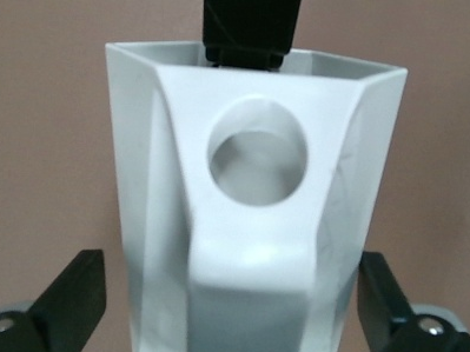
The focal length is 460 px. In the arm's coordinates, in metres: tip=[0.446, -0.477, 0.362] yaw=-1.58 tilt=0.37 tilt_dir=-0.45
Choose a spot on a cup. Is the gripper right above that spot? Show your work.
Cup: at (249, 223)
Spot straight below the gripper: (230, 281)
Offset right in the picture ~ -0.002 m
Offset up in the picture ~ 0.020 m
Picture right, in the arm's axes = (cos(yaw), sin(yaw)) = (cos(-1.58), sin(-1.58)) = (-0.009, -1.000)
Picture up, in the arm's axes = (-sin(yaw), cos(yaw)) = (1.000, -0.009)
Move = offset right * picture right + offset up * picture up = -0.002 * (-0.009, -1.000) + 0.020 * (1.000, -0.009) = (0.020, 0.002) m
Target = tip + move = (0.446, -0.477) + (0.020, 0.002) = (0.466, -0.475) m
Distance to move = sqrt(0.020**2 + 0.002**2) = 0.02010 m
Lined up (within 0.02 m)? 0.02010 >= 0.02, so no
